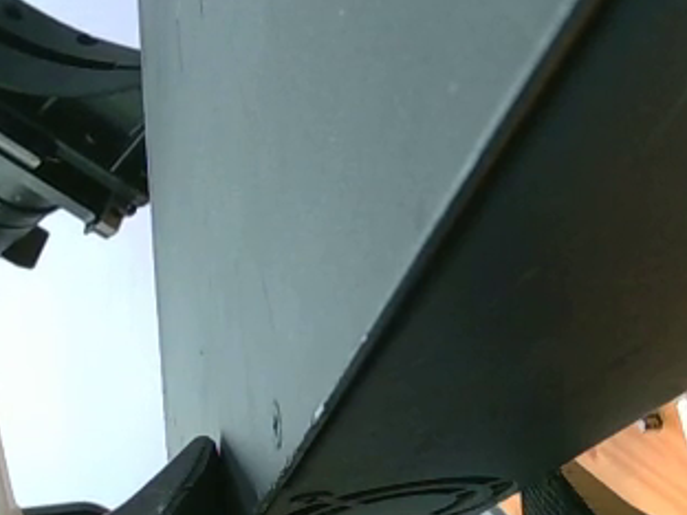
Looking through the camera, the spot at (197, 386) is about 6.9 in away.
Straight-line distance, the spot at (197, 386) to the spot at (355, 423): 3.9 in.
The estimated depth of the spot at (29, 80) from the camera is 14.7 in.
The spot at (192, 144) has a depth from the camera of 6.7 in.
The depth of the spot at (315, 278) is 3.2 in.
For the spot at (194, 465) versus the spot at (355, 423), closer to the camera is the spot at (355, 423).
